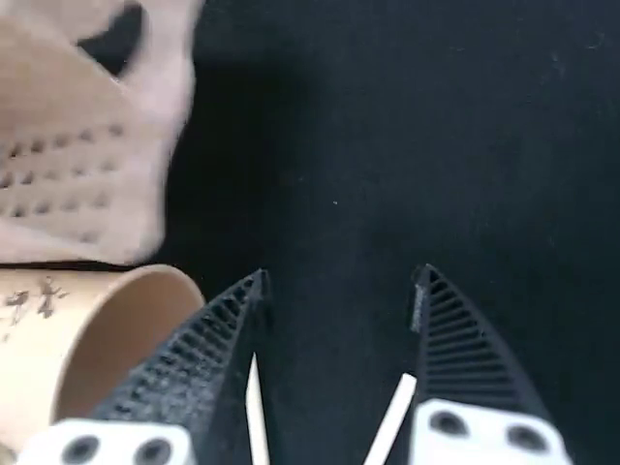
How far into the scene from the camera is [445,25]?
21.8 centimetres

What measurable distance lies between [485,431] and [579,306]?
0.397 ft

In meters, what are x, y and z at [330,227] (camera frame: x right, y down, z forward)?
(0.012, 0.000, 0.195)

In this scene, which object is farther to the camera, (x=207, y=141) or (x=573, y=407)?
(x=207, y=141)

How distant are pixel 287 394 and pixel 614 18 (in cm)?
22.6

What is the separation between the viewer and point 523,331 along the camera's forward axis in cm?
17.1

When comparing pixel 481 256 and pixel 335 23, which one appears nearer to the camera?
pixel 481 256

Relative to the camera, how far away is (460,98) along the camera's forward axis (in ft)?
0.67

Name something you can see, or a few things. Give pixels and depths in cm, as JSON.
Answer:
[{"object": "black table", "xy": [437, 117], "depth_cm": 20.3}]

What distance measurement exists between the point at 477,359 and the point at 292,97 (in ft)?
0.53

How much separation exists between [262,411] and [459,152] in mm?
139

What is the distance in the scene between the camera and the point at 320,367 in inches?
6.98

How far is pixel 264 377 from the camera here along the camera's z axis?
179 mm

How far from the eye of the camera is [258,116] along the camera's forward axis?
0.713 ft

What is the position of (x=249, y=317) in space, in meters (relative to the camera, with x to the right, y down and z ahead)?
(-0.014, 0.024, 0.116)

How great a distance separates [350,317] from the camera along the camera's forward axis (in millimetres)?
182

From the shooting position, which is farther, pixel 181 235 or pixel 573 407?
pixel 181 235

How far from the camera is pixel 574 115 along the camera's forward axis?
0.636ft
